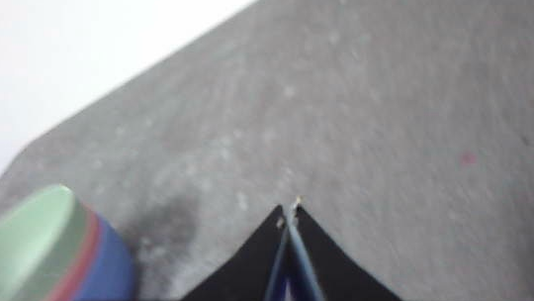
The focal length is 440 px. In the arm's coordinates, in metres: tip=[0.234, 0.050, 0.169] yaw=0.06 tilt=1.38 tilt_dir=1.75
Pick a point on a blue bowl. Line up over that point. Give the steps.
Blue bowl: pixel (110, 279)
Where the gripper would land: below the image
Error right in the image ~ -0.233 m
Error up in the image ~ 0.137 m
Image right, in the arm's axes = (cos(yaw), sin(yaw)) = (cos(0.06), sin(0.06)) = (0.998, 0.060)
Image up, in the arm's axes = (-sin(yaw), cos(yaw)) = (-0.060, 0.998)
Move = error right * image right + error up * image up = -0.233 * (0.998, 0.060) + 0.137 * (-0.060, 0.998) = (-0.241, 0.123) m
New position = tip + move = (0.234, 0.050) + (-0.241, 0.123) = (-0.007, 0.173) m
Distance to move = sqrt((-0.241)**2 + 0.123**2) = 0.271 m
Lined up to begin with (within 0.02 m)? 0.271 >= 0.02, so no
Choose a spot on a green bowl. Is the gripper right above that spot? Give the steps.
Green bowl: pixel (18, 260)
Where the gripper would land: below the image
Error right in the image ~ -0.348 m
Error up in the image ~ 0.185 m
Image right, in the arm's axes = (cos(yaw), sin(yaw)) = (cos(0.06), sin(0.06)) = (0.998, 0.060)
Image up, in the arm's axes = (-sin(yaw), cos(yaw)) = (-0.060, 0.998)
Move = error right * image right + error up * image up = -0.348 * (0.998, 0.060) + 0.185 * (-0.060, 0.998) = (-0.358, 0.164) m
New position = tip + move = (0.234, 0.050) + (-0.358, 0.164) = (-0.124, 0.214) m
Distance to move = sqrt((-0.358)**2 + 0.164**2) = 0.394 m
Lined up (within 0.02 m)? 0.394 >= 0.02, so no
